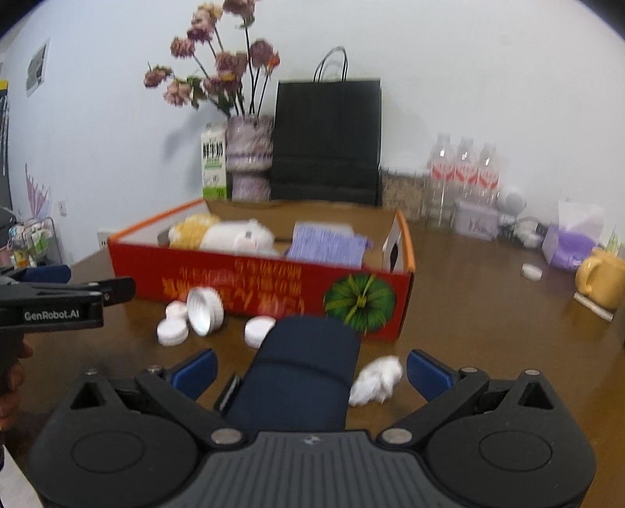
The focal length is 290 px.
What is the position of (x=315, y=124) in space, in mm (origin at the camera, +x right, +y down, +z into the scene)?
(5, -366, 603)

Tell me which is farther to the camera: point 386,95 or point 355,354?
point 386,95

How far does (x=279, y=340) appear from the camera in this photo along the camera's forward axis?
0.207 m

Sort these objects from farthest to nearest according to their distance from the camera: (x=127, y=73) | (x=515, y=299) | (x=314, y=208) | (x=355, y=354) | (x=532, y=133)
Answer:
(x=127, y=73) > (x=532, y=133) > (x=314, y=208) > (x=515, y=299) > (x=355, y=354)

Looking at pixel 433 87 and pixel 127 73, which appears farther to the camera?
pixel 127 73

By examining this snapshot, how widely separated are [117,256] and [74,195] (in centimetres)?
135.1

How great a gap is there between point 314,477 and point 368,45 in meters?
0.845

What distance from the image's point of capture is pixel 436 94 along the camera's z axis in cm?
57.7

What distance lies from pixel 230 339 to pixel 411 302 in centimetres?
20.0

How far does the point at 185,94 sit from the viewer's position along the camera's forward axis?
549 mm

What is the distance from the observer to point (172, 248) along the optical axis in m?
0.252

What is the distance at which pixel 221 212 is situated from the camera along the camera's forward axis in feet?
1.567

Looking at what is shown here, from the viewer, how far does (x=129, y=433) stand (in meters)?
0.049

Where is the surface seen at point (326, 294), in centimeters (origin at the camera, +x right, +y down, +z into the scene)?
(1.1, 0.9, 23.8)

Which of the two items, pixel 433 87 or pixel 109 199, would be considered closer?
pixel 433 87

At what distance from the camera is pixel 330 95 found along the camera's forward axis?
565mm

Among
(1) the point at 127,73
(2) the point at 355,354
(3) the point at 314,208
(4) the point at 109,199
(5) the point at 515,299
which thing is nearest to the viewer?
(2) the point at 355,354

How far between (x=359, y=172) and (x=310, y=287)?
46.9 cm

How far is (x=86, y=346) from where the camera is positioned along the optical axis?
220 mm

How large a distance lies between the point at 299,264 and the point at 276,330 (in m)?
0.055

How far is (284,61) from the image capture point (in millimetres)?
634

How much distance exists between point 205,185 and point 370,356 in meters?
0.707

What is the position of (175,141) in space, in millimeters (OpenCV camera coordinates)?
(-468, -479, 826)
